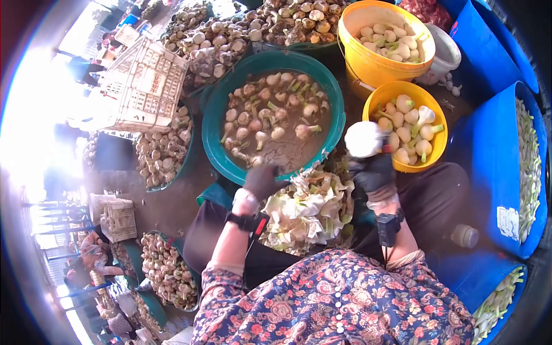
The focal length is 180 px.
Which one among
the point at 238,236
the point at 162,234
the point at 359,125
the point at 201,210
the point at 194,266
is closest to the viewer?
the point at 359,125

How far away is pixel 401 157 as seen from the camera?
1.443 feet

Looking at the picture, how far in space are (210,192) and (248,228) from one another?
11.65 inches

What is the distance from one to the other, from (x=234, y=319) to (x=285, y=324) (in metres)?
0.070

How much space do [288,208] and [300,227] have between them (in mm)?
64

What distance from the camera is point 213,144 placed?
674mm

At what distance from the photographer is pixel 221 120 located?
0.701m

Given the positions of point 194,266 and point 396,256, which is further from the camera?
point 194,266

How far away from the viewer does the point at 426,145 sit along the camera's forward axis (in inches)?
16.09

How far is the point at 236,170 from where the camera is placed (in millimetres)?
646

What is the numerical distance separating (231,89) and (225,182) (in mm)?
407

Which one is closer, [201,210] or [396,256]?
[396,256]

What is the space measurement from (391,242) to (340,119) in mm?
407

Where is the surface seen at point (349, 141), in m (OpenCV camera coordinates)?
(0.106, -0.062, 0.293)

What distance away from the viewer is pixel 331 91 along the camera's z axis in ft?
1.856

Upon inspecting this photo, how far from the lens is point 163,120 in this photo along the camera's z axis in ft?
1.834

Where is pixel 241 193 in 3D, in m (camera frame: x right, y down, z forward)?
(-0.102, 0.035, 0.376)

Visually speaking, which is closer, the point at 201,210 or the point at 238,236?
the point at 238,236

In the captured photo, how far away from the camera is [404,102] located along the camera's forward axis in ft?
1.370

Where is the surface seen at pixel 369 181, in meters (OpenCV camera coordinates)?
(0.160, 0.008, 0.327)

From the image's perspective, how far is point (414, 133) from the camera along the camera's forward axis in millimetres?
439

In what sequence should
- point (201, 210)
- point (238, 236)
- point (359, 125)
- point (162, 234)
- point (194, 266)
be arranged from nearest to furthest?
point (359, 125) → point (238, 236) → point (194, 266) → point (201, 210) → point (162, 234)

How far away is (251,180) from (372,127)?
0.896 feet
